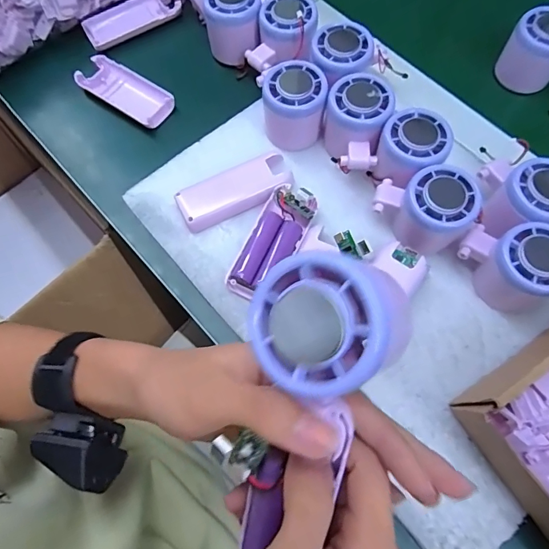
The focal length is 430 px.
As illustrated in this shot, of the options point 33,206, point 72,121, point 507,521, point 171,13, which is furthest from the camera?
point 33,206

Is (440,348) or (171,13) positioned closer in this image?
(440,348)

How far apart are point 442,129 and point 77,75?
0.360 meters

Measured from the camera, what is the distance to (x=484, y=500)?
30.1 centimetres

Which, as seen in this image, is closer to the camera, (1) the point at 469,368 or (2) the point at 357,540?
(2) the point at 357,540

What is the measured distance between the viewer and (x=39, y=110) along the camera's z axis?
0.447 metres

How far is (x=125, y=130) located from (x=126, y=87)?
0.165ft

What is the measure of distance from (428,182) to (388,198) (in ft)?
0.114

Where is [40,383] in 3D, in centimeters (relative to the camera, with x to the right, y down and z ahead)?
(-14.9, 6.9, 26.6)

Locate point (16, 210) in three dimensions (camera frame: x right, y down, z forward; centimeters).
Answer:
(-47.9, -11.7, 79.0)

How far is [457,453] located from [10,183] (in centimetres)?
86.6

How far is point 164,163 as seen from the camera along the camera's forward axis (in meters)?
0.411

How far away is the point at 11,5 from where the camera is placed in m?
0.431

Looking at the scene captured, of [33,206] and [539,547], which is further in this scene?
[33,206]

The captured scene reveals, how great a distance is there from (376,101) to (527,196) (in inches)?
5.51

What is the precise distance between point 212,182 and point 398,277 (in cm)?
18.4

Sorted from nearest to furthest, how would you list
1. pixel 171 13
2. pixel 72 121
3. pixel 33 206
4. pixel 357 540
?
pixel 357 540 < pixel 72 121 < pixel 171 13 < pixel 33 206

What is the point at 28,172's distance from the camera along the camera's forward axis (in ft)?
2.725

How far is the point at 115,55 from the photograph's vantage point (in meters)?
0.470

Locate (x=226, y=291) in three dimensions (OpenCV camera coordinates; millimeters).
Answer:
(-42, 15, 364)

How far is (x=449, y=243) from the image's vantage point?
0.361m

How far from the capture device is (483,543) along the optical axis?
0.291 meters

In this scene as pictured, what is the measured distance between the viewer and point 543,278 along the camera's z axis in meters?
0.304
